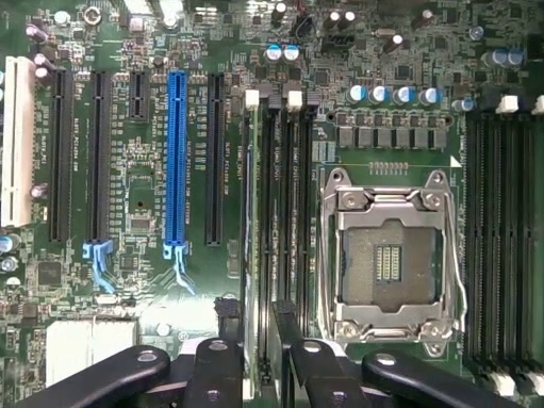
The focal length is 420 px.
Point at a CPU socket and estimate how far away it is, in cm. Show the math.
Position in the image: (389, 272)
Edges: (390, 341), (393, 187)
Apparent size = √((393 − 390)² + (341 − 187)²) = 154 px
Actual size ≈ 8.4 cm
Depth = focal length × actual size / apparent size = 420 × 8.4 / 154 = 22.9 cm
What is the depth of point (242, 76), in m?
0.230
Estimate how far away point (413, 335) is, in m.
0.227
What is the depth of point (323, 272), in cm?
22.8
